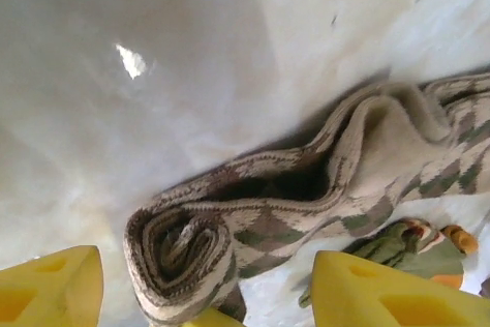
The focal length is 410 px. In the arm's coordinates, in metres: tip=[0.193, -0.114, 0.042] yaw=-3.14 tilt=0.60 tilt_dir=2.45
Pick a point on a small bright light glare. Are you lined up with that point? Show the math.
Small bright light glare: pixel (130, 60)
Going straight down, the gripper lands at: (154, 168)
Gap right in the picture: about -0.002 m
Gap up in the picture: about 0.038 m
Picture right, in the arm's axes = (cos(yaw), sin(yaw)) = (cos(-3.14), sin(-3.14)) = (-1.000, -0.002)
Picture up, in the arm's axes = (-sin(yaw), cos(yaw)) = (0.002, -1.000)
Move = gap right * picture right + gap up * picture up = -0.002 * (-1.000, -0.002) + 0.038 * (0.002, -1.000) = (0.002, -0.038) m
Target = tip + move = (0.193, -0.114) + (0.002, -0.038) = (0.195, -0.152) m
Distance to move = sqrt(0.002^2 + (-0.038)^2) = 0.038 m
Lined up (within 0.02 m)? 0.038 >= 0.02, so no
